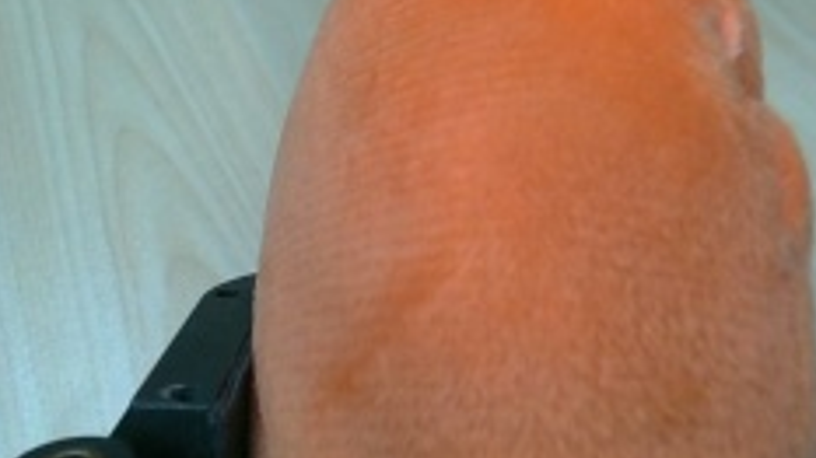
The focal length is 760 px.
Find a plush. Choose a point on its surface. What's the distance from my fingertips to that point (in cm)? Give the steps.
Where the fingertips would meet: pixel (447, 316), depth ≈ 11.2 cm
Plush: pixel (541, 375), depth ≈ 6.1 cm
Forward = object depth - fingertip depth = 6.1 - 11.2 = -5.1 cm
Right of the fingertips ≈ 0.3 cm
Down from the fingertips ≈ 0.2 cm
Straight-line distance = √(forward² + right² + down²) = √((-5.1)² + 0.3² + 0.2²) = 5.1 cm
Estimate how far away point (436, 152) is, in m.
0.067
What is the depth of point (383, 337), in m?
0.066
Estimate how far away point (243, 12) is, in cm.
20.9
